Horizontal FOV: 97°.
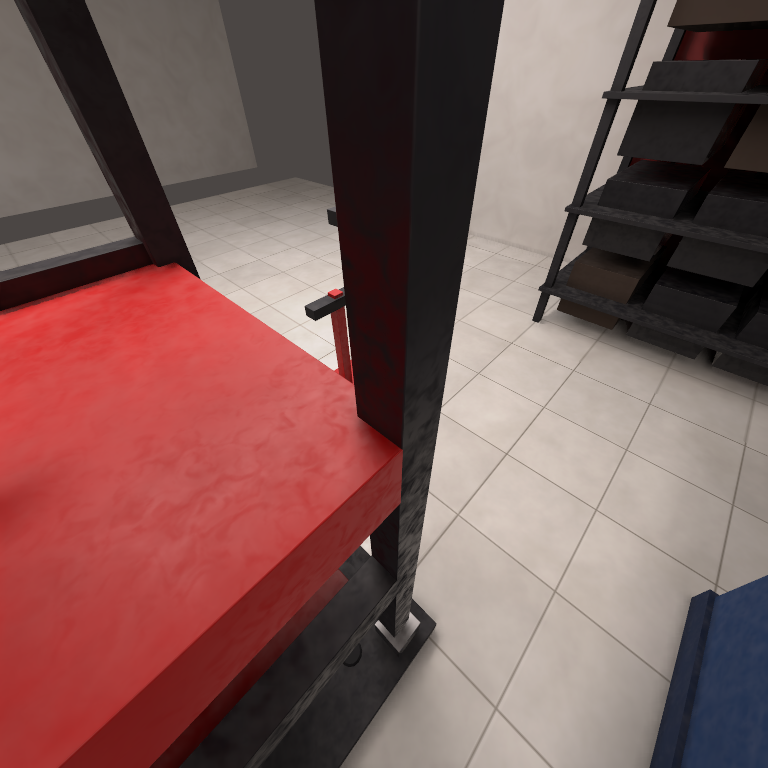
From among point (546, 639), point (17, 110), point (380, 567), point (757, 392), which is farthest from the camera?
point (17, 110)

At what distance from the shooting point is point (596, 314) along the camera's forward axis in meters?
2.695

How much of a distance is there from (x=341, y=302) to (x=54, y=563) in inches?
63.52

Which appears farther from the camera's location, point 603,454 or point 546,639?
point 603,454

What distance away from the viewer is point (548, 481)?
1830 mm

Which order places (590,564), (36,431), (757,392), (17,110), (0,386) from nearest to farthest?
(36,431) < (0,386) < (590,564) < (757,392) < (17,110)

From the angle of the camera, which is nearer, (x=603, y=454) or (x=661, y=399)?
(x=603, y=454)

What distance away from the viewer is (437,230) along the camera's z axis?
0.254 metres

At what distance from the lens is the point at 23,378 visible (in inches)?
20.15

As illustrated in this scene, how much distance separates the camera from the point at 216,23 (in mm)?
6016

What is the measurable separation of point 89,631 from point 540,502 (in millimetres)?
1852

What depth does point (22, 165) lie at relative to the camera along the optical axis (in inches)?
203.52

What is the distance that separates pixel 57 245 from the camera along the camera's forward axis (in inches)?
172.74

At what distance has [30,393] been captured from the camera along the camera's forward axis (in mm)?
488

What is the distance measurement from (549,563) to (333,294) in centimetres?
166.7

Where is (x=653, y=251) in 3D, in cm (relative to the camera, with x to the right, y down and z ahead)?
(180.4, -88.7, 224.6)

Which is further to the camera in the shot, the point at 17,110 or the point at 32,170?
the point at 32,170

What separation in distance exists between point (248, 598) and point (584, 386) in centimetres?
256.9

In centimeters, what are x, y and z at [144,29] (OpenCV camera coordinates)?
(-387.4, -573.4, 542.8)

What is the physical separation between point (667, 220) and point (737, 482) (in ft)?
5.191

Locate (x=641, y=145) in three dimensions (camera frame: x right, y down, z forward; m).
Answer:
(1.556, -1.442, 2.028)

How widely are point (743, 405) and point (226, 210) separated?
650.2 centimetres

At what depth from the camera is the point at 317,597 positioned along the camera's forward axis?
0.810 meters
